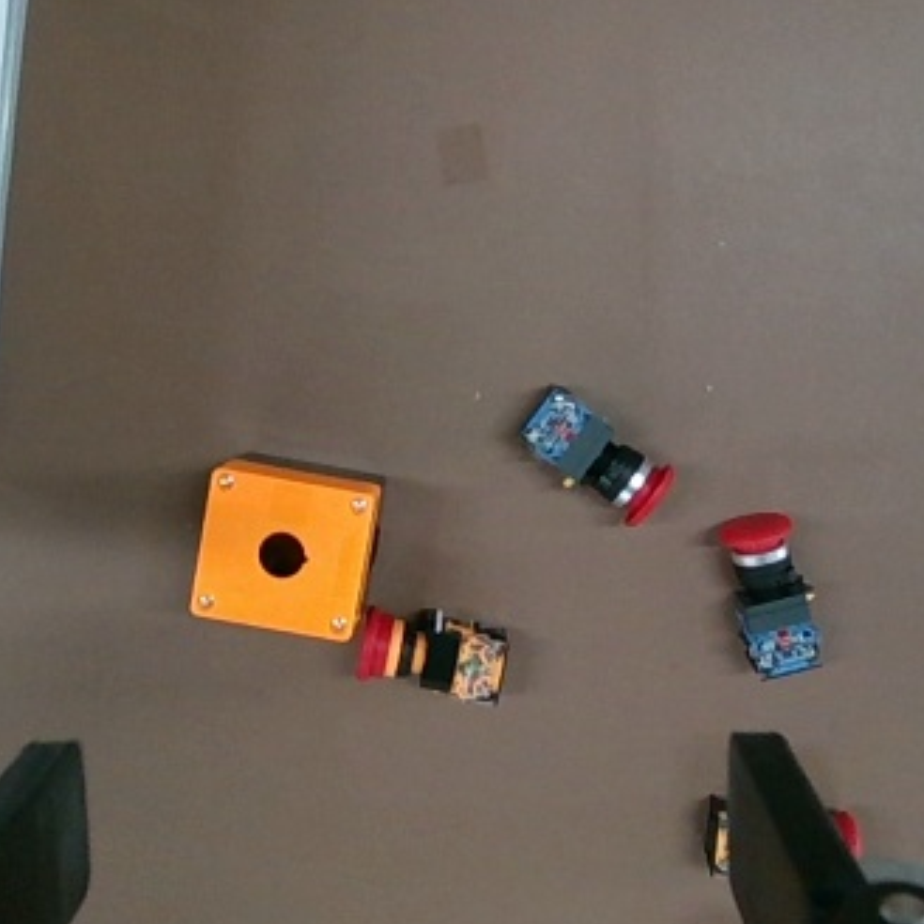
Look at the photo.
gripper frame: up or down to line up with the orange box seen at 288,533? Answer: down
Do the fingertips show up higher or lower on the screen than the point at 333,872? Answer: higher
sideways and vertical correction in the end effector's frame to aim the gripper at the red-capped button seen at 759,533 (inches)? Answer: 5.9 to the right; 2.5 down
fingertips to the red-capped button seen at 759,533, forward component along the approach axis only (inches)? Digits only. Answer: 14.9
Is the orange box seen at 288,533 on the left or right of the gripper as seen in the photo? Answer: left
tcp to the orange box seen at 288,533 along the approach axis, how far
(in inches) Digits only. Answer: 13.6
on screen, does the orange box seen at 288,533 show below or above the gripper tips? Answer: above
